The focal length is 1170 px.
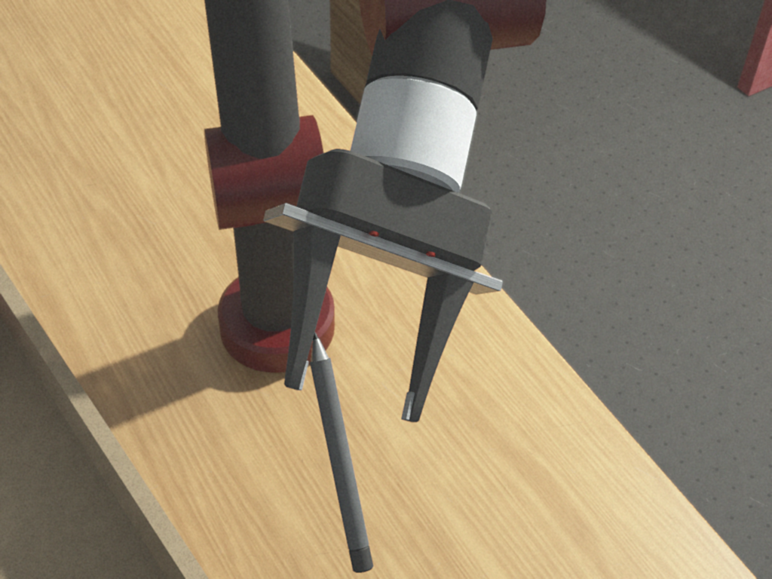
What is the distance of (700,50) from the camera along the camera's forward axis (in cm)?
237.1

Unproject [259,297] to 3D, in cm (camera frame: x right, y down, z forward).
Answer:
(-10.7, 0.7, 99.8)

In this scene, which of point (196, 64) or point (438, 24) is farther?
point (196, 64)

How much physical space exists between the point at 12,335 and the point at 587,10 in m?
1.705

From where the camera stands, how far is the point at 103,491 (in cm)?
95.8

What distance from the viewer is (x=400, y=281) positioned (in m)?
1.118

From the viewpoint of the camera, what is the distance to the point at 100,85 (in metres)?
1.297

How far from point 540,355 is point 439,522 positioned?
19.7 cm

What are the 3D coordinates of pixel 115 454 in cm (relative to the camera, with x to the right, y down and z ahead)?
(-20.6, 12.6, 89.6)

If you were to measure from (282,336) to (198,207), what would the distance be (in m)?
0.217

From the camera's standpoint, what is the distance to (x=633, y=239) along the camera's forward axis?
2.023m

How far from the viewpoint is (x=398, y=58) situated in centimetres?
59.9

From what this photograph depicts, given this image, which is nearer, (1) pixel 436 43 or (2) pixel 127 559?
(1) pixel 436 43

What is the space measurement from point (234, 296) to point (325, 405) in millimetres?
493

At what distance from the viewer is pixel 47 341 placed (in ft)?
3.172

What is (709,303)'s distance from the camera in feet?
6.336

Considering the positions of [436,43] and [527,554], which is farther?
[527,554]
